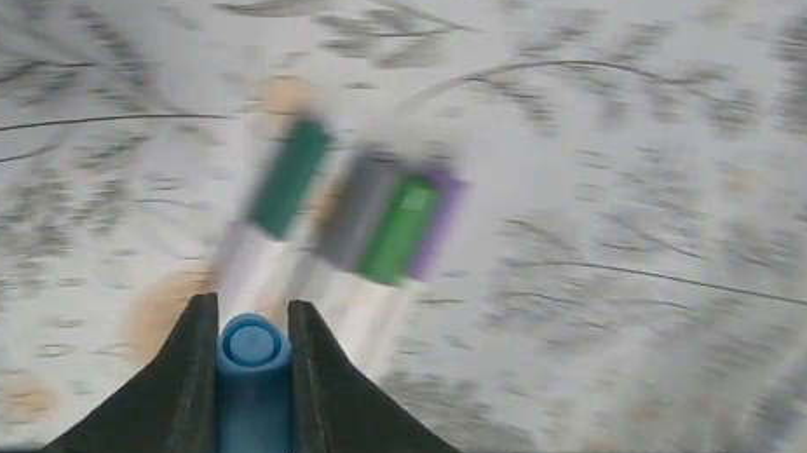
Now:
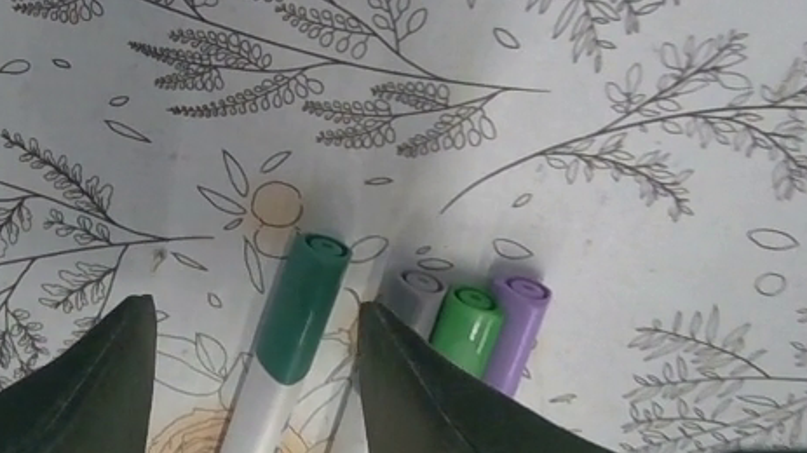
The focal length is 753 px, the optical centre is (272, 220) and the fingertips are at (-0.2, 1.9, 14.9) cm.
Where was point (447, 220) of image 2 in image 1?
[400, 122]
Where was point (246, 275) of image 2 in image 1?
[248, 153]
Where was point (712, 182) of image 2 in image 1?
[566, 113]
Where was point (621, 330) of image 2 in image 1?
[497, 220]
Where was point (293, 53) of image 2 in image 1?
out of view
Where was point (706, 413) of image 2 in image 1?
[539, 289]
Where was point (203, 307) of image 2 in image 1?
[207, 179]
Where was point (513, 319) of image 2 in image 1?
[439, 200]
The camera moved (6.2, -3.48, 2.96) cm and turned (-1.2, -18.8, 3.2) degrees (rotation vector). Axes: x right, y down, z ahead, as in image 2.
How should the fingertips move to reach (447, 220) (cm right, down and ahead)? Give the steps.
Match in image 1: (400, 122)
Lens distortion: small
Corrected for the turn = (400, 122) rotated by (1.2, 18.8, -3.2) degrees = (673, 78)
Disparity in x = 673 − 447 = 226 px
Pixels from centre = 673 − 272 = 401 px
Depth = (focal length × move right − pixels from centre × move ahead) / disparity = (753 × 6.2 − 401 × 2.96) / 226 = (4668.6 − 1186.96) / 226 = 3481.64 / 226 = 15.4 cm
Right of the camera = (x − centre x) × depth / focal length = (447 − 272) × 15.4 / 753 = 3.6 cm
Down from the camera = (y − centre y) × depth / focal length = (220 − 220) × 15.4 / 753 = 0.0 cm
Offset = (right, down, depth) − fingertips = (3.6, 0.0, 15.4) − (-0.2, 1.9, 14.9) = (3.8, -1.9, 0.5) cm
Is that point where the fingertips would close? no
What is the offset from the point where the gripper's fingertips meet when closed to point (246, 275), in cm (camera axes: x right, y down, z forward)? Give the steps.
Match in image 1: (248, 153)
Lens distortion: small
Corrected for the turn = (248, 153) rotated by (1.2, 18.8, -3.2) degrees = (497, 128)
Disparity in x = 497 − 246 = 251 px
Pixels from centre = 497 − 272 = 225 px
Depth = (focal length × move right − pixels from centre × move ahead) / disparity = (753 × 6.2 − 225 × 2.96) / 251 = (4668.6 − 666) / 251 = 4002.6 / 251 = 15.9 cm
Right of the camera = (x − centre x) × depth / focal length = (246 − 272) × 15.9 / 753 = -0.5 cm
Down from the camera = (y − centre y) × depth / focal length = (275 − 220) × 15.9 / 753 = 1.2 cm
Offset = (right, down, depth) − fingertips = (-0.5, 1.2, 15.9) − (-0.2, 1.9, 14.9) = (-0.3, -0.7, 1.0) cm
Is that point where the fingertips would close? maybe
